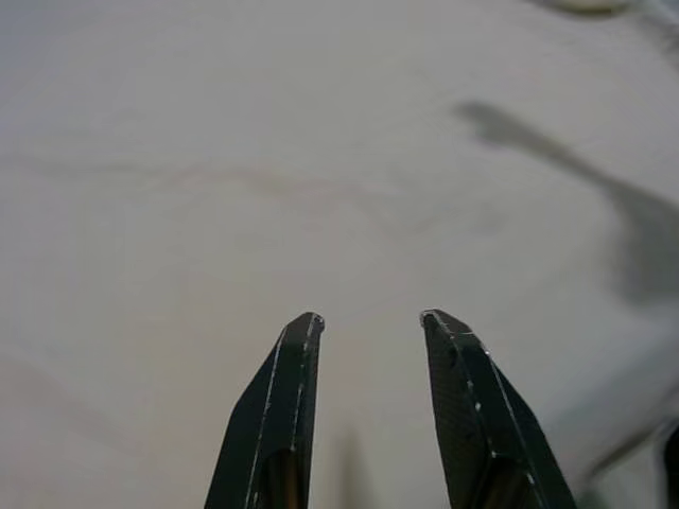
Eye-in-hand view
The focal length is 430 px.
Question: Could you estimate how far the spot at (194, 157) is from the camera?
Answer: 0.366m

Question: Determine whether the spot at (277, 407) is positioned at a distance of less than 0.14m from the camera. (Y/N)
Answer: Y

